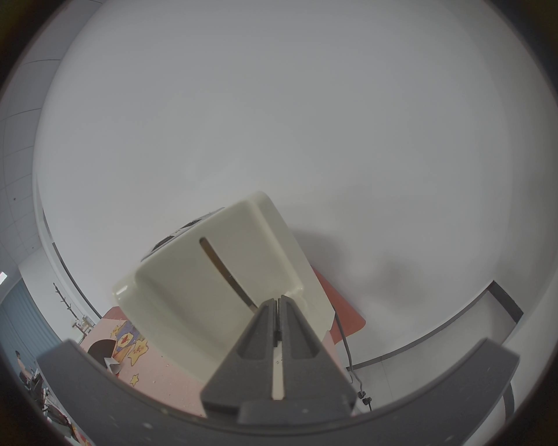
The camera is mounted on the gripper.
**Check whether the distance from the camera to the point at (294, 95) exceeds 10 centimetres. Format: JSON**
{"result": true}

**Which is closest to the camera between the point at (193, 206) and the point at (295, 148)? Format: JSON**
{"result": "point at (295, 148)"}

**Which is farther away in this picture, the point at (355, 176) or the point at (388, 267)? Format: JSON**
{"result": "point at (388, 267)"}

**what depth is the point at (156, 117) at
Measure in cm. Format: JSON**
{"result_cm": 19.6}

